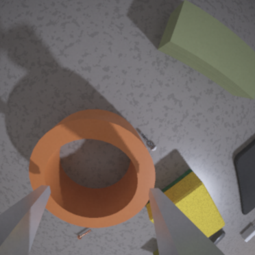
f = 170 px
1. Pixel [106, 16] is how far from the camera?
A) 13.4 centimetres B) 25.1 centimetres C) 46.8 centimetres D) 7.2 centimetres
A)
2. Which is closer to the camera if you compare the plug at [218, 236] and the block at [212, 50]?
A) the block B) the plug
A)
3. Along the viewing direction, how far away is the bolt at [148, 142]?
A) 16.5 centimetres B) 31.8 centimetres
A)
